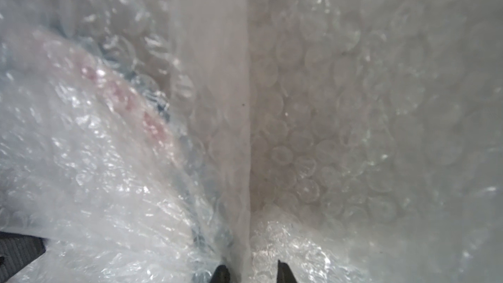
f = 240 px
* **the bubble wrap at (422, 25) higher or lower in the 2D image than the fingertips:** Higher.
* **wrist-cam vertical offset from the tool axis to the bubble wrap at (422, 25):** Up by 8.2 cm.
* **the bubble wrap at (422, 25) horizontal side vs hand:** Right.
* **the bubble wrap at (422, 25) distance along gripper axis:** 2.3 cm.
